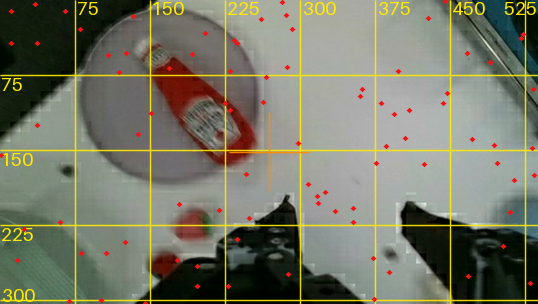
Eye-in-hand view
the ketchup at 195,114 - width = 6 centimeters
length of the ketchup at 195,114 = 21 centimeters
